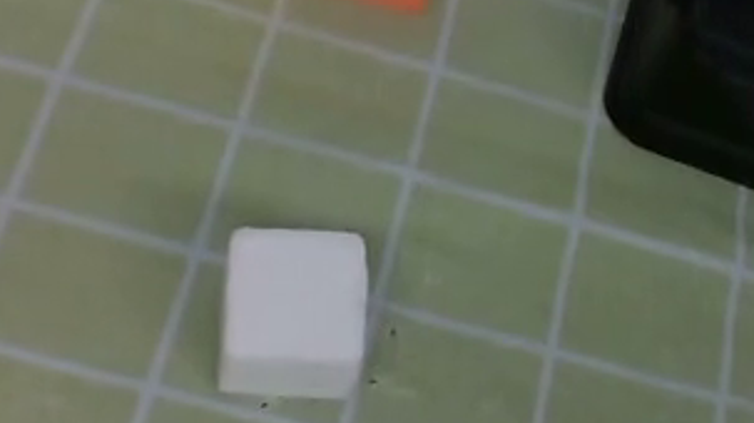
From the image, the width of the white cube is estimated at 1.4 inches.
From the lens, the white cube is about 15.1 inches away.
